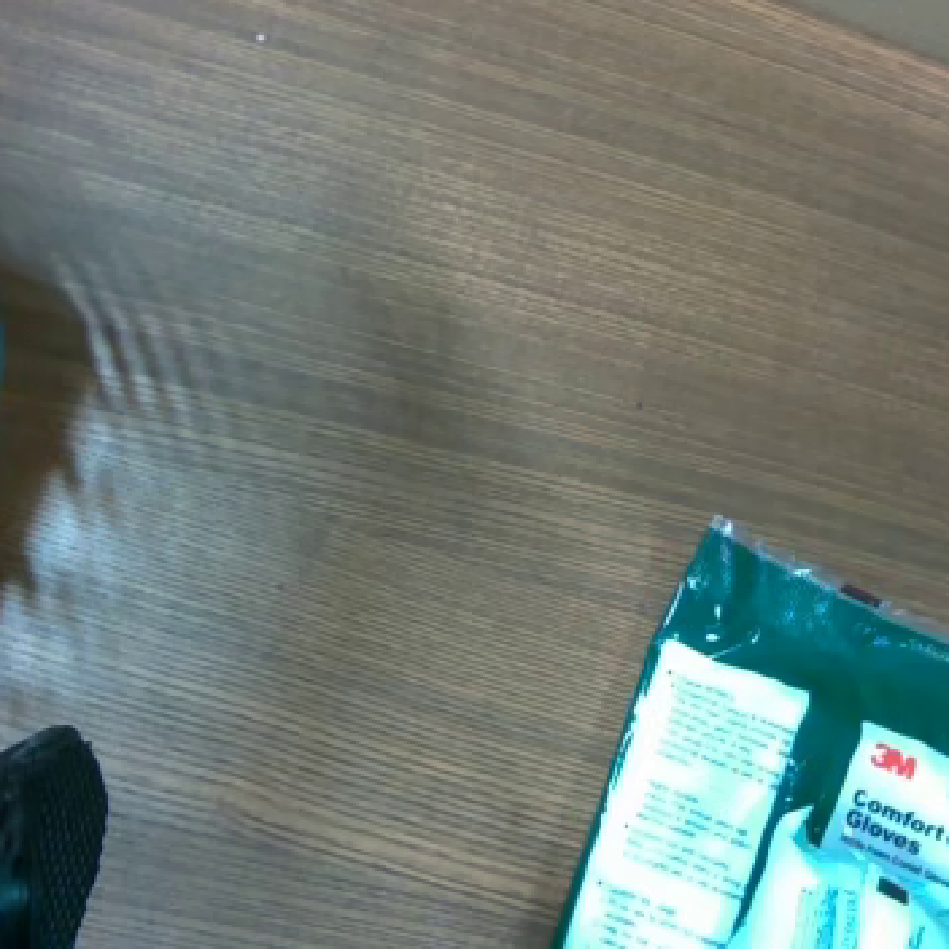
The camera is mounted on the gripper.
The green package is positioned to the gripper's right.
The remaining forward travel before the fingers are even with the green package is 0.15 m.
